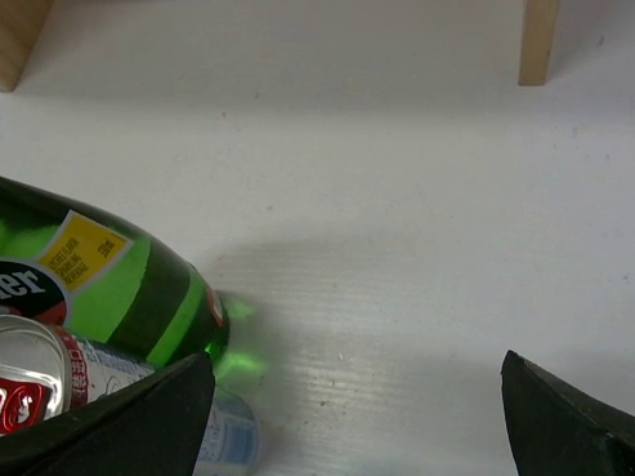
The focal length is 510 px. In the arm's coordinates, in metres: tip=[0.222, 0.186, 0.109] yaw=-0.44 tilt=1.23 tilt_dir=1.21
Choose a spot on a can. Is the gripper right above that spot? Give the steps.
Can: at (19, 370)
Spot straight below the gripper: (409, 417)
Error right in the image ≈ -0.089 m
Error up in the image ≈ -0.003 m
Image right, in the arm's axes = (cos(yaw), sin(yaw)) = (cos(-0.44), sin(-0.44)) = (0.905, -0.426)
Image up, in the arm's axes = (-sin(yaw), cos(yaw)) = (0.426, 0.905)
Move = error right * image right + error up * image up = -0.089 * (0.905, -0.426) + (-0.003) * (0.426, 0.905) = (-0.082, 0.035) m
New position = tip + move = (0.222, 0.186) + (-0.082, 0.035) = (0.140, 0.221) m
Length of the move = sqrt((-0.082)^2 + 0.035^2) = 0.089 m
Lined up (within 0.02 m)? 0.089 >= 0.02, so no
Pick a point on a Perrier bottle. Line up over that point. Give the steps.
Perrier bottle: at (36, 254)
Spot straight below the gripper: (409, 417)
Error right in the image ≈ -0.103 m
Error up in the image ≈ 0.039 m
Image right, in the arm's axes = (cos(yaw), sin(yaw)) = (cos(-0.44), sin(-0.44)) = (0.905, -0.426)
Image up, in the arm's axes = (-sin(yaw), cos(yaw)) = (0.426, 0.905)
Move = error right * image right + error up * image up = -0.103 * (0.905, -0.426) + 0.039 * (0.426, 0.905) = (-0.077, 0.079) m
New position = tip + move = (0.222, 0.186) + (-0.077, 0.079) = (0.145, 0.265) m
Length of the move = sqrt((-0.077)^2 + 0.079^2) = 0.110 m
Lined up already (within 0.02 m)? 0.110 >= 0.02, so no
